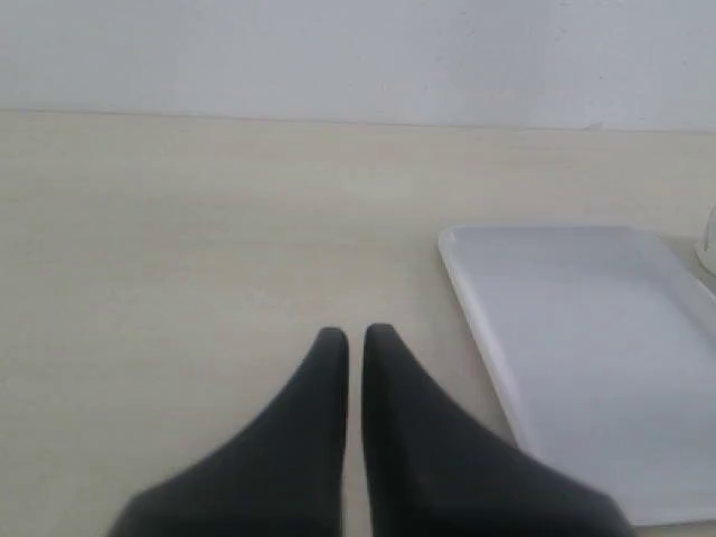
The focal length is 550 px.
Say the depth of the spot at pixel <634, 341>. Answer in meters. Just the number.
0.385
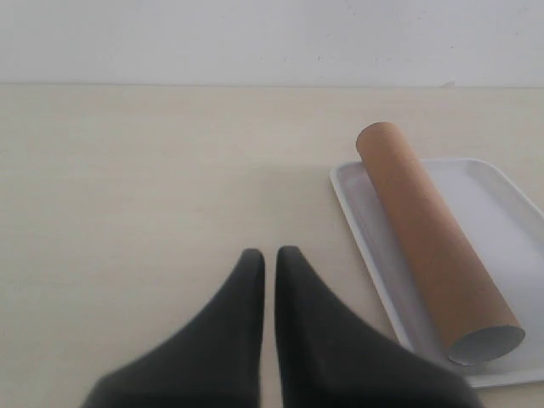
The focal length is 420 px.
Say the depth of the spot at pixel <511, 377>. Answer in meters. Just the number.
0.285
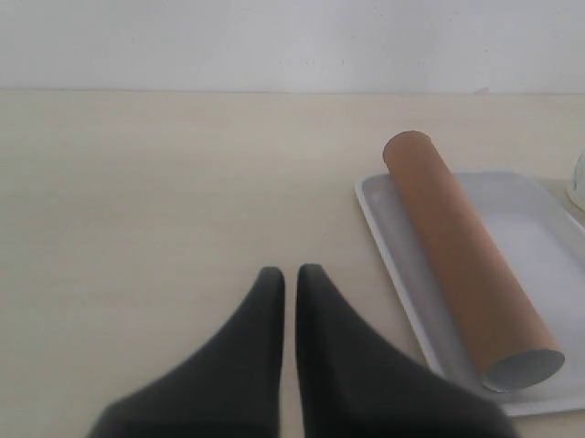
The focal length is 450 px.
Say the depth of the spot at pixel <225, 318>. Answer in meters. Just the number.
0.329
